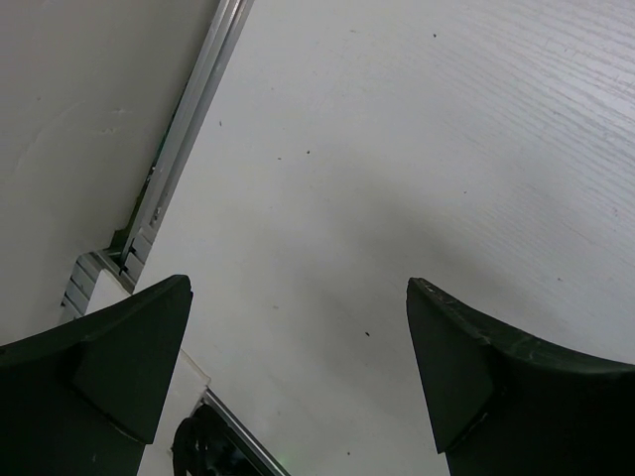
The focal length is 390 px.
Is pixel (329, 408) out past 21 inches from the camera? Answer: No.
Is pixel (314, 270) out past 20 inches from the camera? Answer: No.
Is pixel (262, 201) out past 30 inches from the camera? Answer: No.
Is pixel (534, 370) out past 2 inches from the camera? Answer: Yes.
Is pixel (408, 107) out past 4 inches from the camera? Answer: Yes.
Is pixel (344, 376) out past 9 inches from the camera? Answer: Yes.
